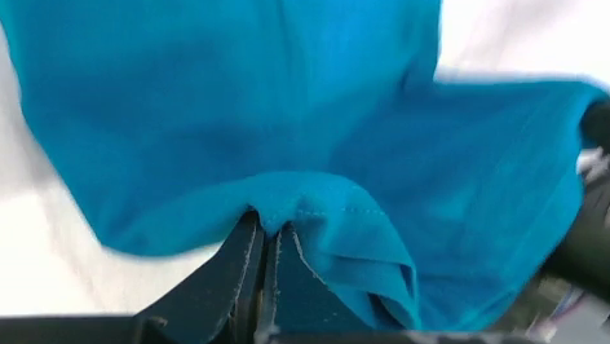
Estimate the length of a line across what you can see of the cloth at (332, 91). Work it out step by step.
Physical size ≈ 20.0 cm
Edges: (22, 91), (604, 91)
Size in the image = 604 - 22 = 582 px
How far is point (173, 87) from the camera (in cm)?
20.4
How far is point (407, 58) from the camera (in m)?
0.259
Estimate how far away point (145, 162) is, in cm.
20.5
